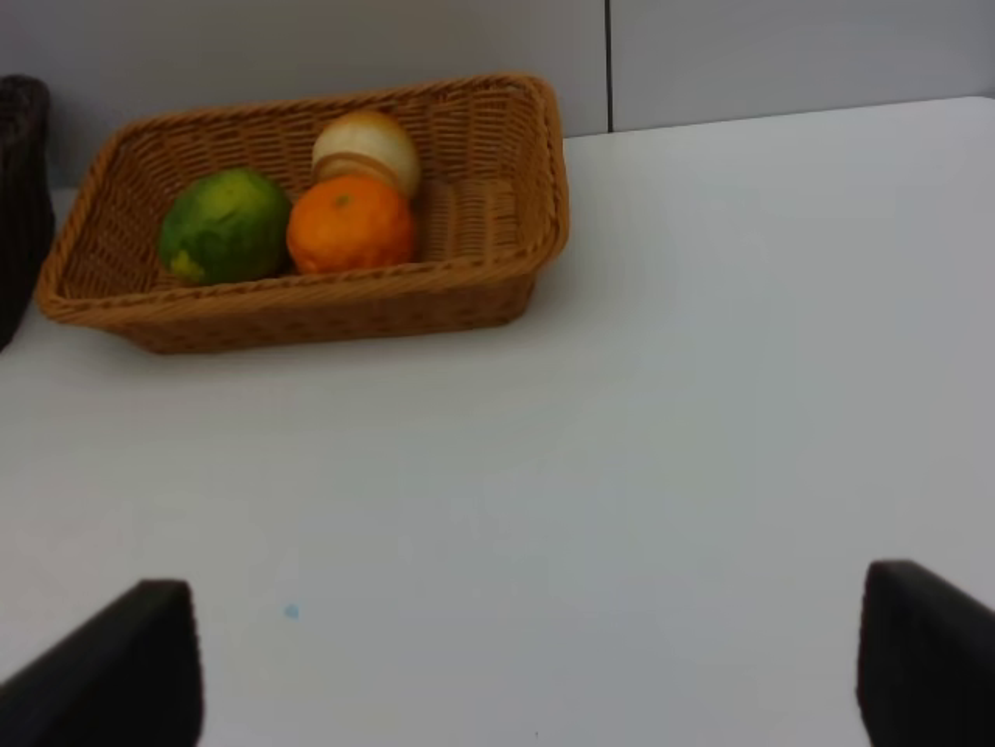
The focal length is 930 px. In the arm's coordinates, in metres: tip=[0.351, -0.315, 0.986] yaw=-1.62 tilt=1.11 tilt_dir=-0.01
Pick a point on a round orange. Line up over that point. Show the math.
Round orange: at (350, 221)
Where the gripper would land: below the picture
Error right in the picture ~ -0.103 m
Error up in the picture ~ 0.361 m
Picture right, in the arm's axes = (cos(yaw), sin(yaw)) = (cos(-1.62), sin(-1.62)) = (-0.049, -0.999)
Picture up, in the arm's axes = (-sin(yaw), cos(yaw)) = (0.999, -0.049)
Move = error right * picture right + error up * picture up = -0.103 * (-0.049, -0.999) + 0.361 * (0.999, -0.049) = (0.366, 0.085) m
Goal = tip + move = (0.351, -0.315) + (0.366, 0.085) = (0.717, -0.230) m
Length of the move = sqrt(0.366**2 + 0.085**2) = 0.376 m
Lined up already (within 0.02 m)? 0.376 >= 0.02, so no
